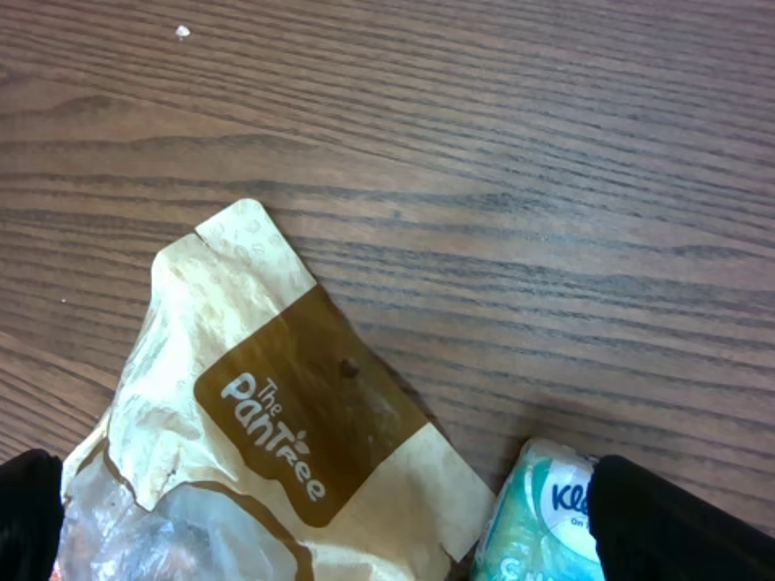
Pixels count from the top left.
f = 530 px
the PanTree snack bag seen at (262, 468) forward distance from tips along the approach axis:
64 millimetres.
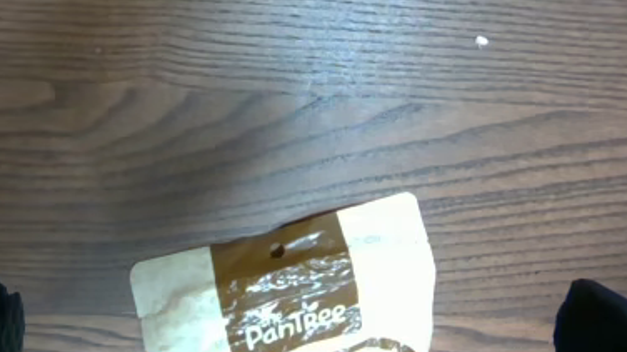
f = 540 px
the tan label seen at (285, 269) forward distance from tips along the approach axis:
142 millimetres.
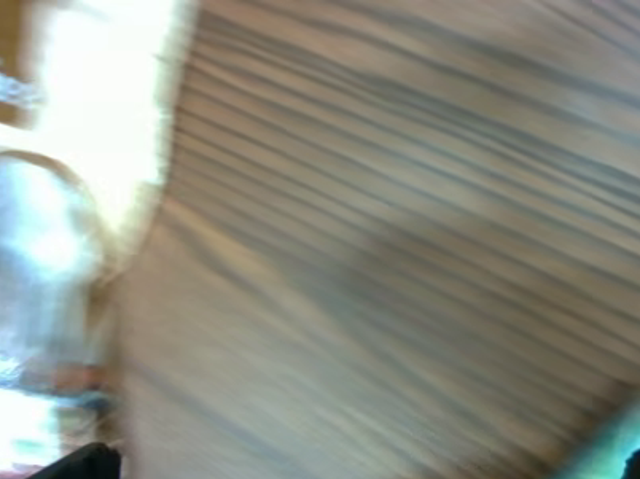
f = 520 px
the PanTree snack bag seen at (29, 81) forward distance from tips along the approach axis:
126 millimetres.
